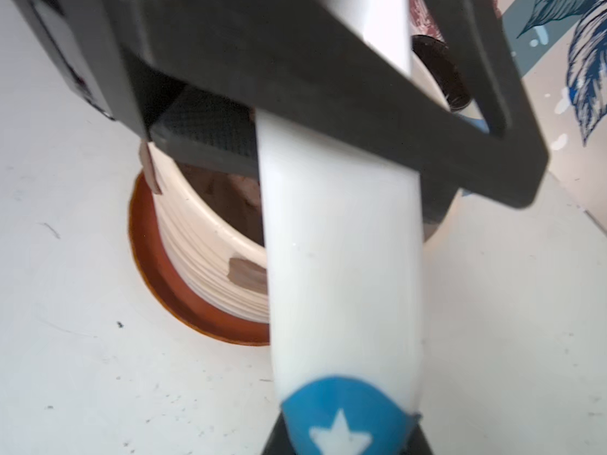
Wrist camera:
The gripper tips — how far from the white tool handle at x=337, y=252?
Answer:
The white tool handle at x=337, y=252 sits 5.1 cm from the gripper's fingertips.
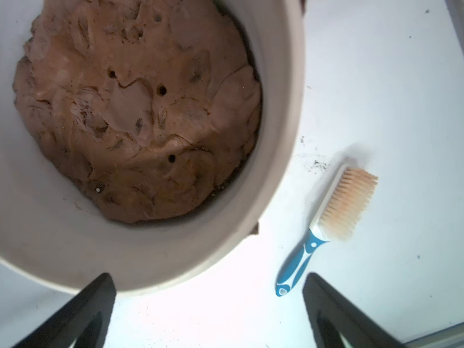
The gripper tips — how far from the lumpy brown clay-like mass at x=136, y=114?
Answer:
The lumpy brown clay-like mass at x=136, y=114 sits 11.9 cm from the gripper's fingertips.
